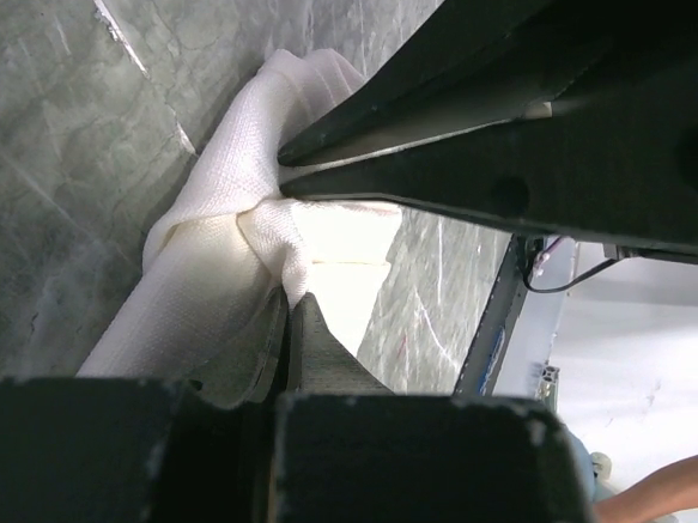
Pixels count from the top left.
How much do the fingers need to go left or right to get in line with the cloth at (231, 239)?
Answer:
0.017 m left.
